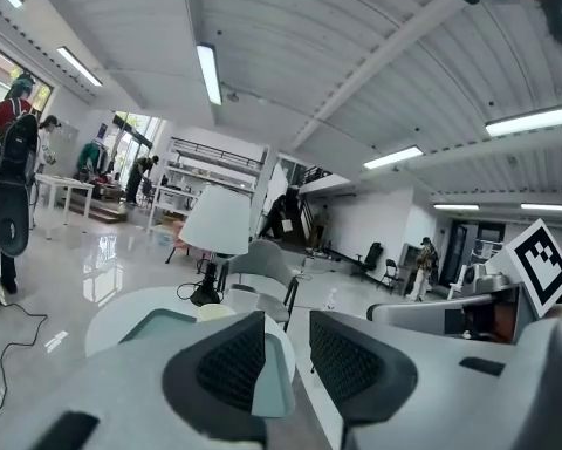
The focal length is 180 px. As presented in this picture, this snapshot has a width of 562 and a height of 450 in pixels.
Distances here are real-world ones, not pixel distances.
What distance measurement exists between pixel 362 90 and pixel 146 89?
3.980m

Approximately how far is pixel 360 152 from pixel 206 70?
326.6 cm

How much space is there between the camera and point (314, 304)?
7.912 ft

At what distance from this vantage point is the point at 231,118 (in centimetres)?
355.5

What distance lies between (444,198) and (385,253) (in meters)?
2.326

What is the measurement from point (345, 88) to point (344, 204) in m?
4.369

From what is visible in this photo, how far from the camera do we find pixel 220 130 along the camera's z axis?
3.766 metres

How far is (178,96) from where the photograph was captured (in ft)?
9.243

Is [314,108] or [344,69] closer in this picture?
[344,69]

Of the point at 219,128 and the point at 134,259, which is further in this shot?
the point at 219,128

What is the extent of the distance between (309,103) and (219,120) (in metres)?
2.255

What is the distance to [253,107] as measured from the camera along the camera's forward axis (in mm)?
2948

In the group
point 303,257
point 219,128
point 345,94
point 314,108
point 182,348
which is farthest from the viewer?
point 303,257

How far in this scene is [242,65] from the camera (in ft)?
6.373

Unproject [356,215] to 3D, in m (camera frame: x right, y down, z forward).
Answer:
(2.431, -0.325, 5.417)

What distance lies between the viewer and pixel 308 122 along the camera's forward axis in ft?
9.930

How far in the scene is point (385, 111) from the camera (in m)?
2.096

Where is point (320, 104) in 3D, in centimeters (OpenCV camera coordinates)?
(61.1, -191.7, 246.7)

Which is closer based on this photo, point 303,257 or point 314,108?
point 314,108

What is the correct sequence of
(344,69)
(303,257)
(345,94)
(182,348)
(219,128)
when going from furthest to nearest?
1. (303,257)
2. (219,128)
3. (345,94)
4. (344,69)
5. (182,348)

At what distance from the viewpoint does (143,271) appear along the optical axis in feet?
5.816

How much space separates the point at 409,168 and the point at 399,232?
6.237 ft

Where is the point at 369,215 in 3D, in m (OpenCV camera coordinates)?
(2.711, -0.311, 5.073)
